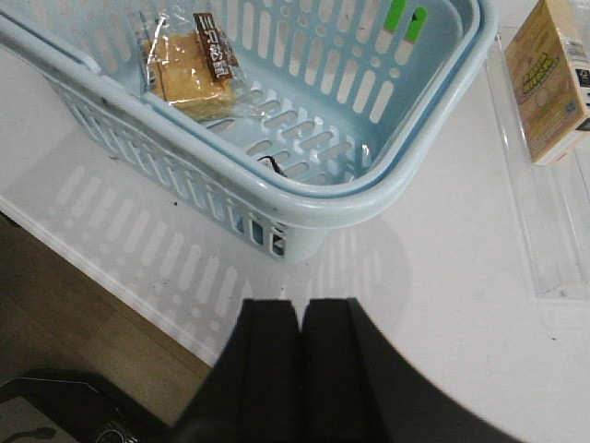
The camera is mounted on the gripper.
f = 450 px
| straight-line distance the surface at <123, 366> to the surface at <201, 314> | 0.80m. |
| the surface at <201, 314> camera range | 0.38m. |
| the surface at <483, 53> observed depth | 0.28m. |
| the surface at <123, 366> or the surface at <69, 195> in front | The surface at <69, 195>. |
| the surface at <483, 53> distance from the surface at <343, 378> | 0.26m. |
